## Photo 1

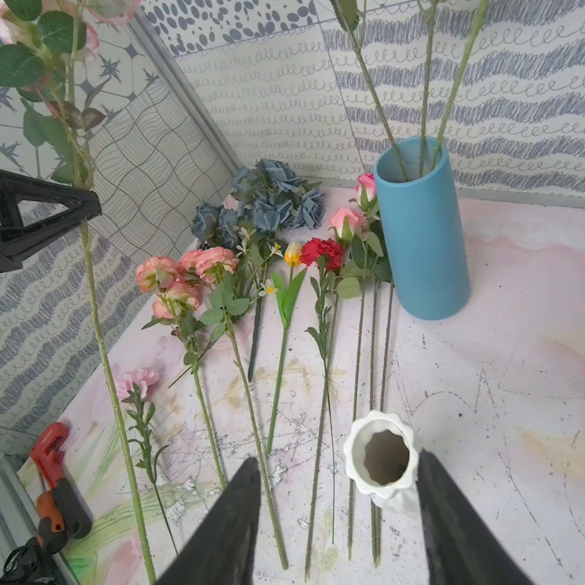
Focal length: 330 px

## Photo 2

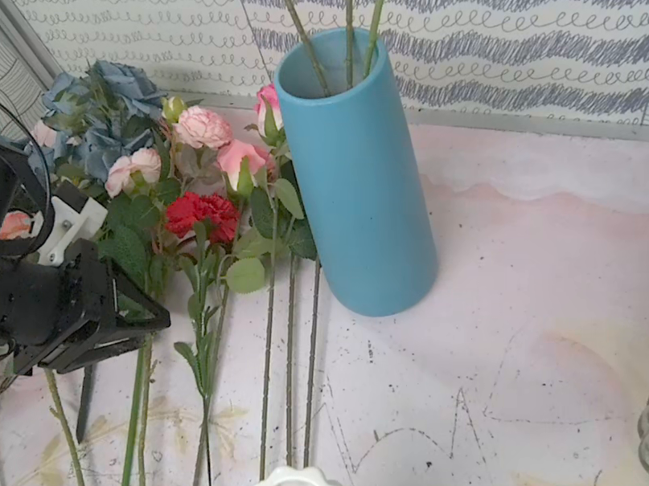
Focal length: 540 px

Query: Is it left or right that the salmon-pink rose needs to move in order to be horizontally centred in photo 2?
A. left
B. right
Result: B
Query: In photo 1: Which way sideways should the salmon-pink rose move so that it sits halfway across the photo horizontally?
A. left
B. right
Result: B
